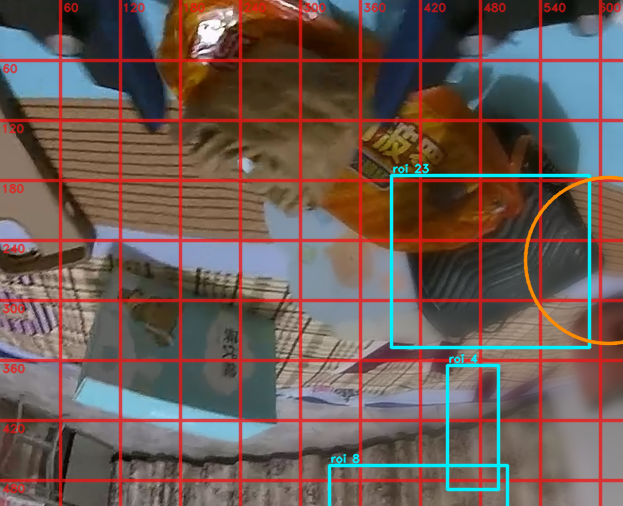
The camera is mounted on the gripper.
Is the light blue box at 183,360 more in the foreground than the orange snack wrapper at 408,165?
no
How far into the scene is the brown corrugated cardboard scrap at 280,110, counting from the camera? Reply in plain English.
0.103 m.
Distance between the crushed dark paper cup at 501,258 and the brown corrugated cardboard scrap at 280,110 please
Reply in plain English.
About 0.090 m apart.
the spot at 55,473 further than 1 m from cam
yes
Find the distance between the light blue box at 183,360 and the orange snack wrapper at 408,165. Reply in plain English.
The distance is about 0.147 m.
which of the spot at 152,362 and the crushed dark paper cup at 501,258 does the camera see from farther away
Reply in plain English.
I'd go with the spot at 152,362.
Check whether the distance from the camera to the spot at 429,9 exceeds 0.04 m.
yes
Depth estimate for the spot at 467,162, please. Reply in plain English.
About 0.129 m.
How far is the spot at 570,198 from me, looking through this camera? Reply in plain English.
I'd say 0.145 m.
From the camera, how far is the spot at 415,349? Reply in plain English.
Looks like 0.294 m.
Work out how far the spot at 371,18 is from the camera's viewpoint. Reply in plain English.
It's roughly 0.121 m from the lens.
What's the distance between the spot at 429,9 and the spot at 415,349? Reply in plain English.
I'd say 0.260 m.
